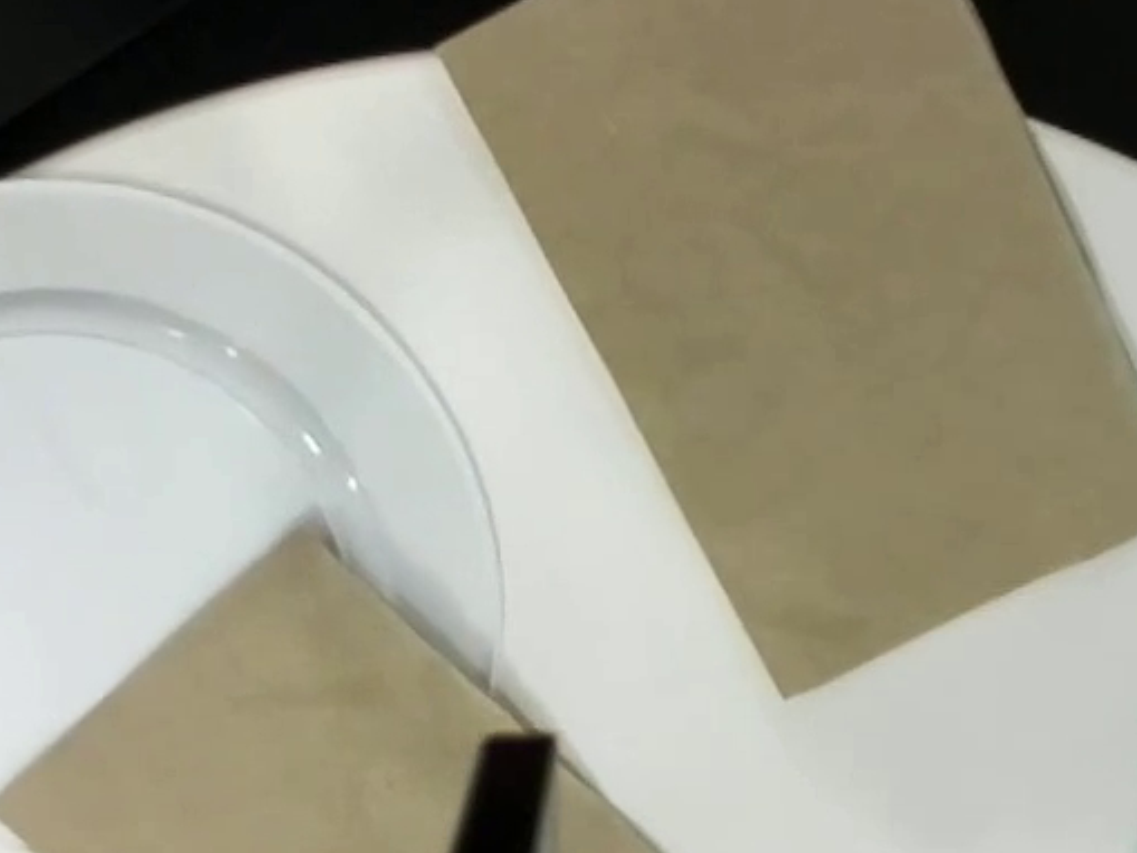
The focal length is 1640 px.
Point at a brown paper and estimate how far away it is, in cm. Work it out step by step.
Pixel: (749, 119)
Endpoints: (614, 380), (1036, 156)
Span in the image = √((1036 − 614)² + (380 − 156)²) = 478 px
Physical span ≈ 10.2 cm
Depth = focal length × physical span ÷ span in the image = 1640 × 10.2 ÷ 478 = 35.0 cm
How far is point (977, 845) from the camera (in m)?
0.397
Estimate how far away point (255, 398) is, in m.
0.360
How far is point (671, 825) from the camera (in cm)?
39.3
